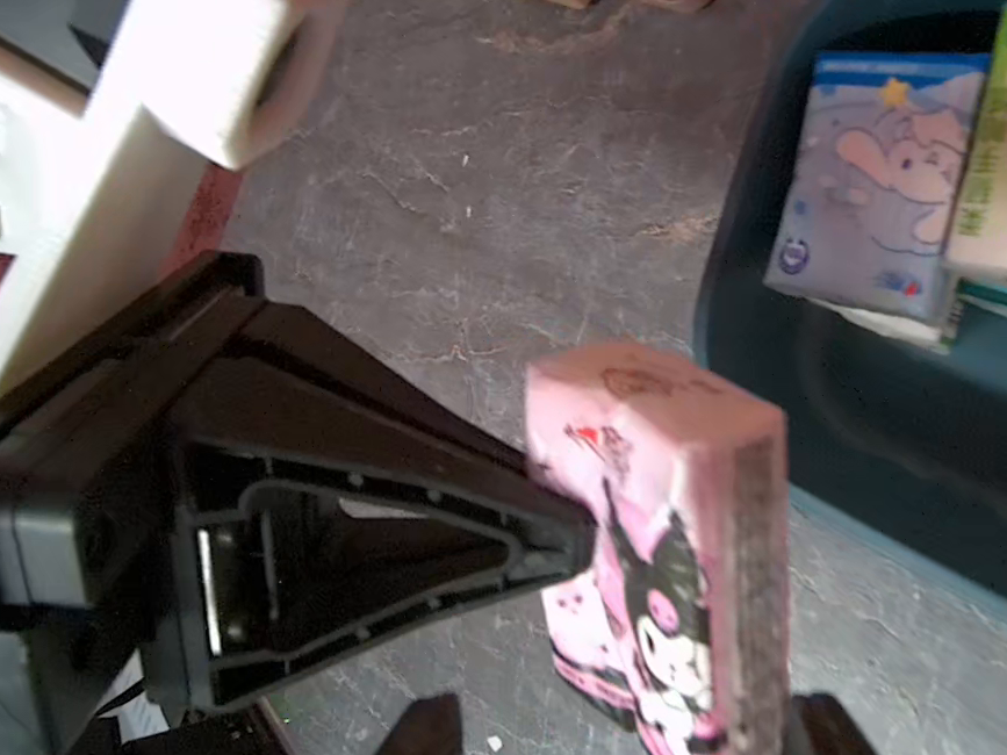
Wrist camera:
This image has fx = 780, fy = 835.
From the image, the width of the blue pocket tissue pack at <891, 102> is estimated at 47 millimetres.
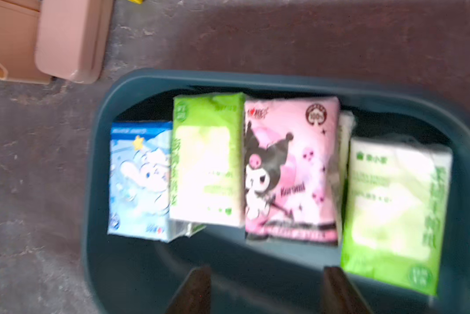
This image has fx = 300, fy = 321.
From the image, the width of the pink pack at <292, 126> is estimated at 46 millimetres.
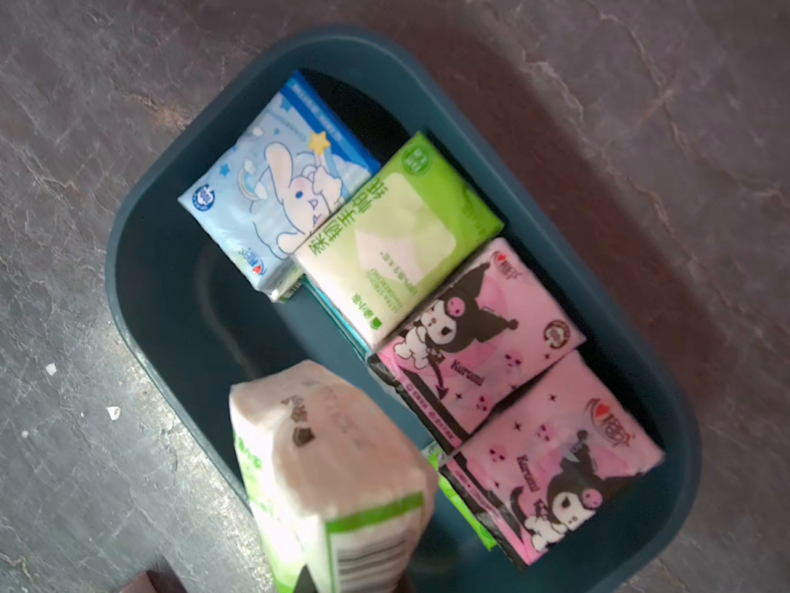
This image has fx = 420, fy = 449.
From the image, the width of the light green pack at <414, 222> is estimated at 50 millimetres.
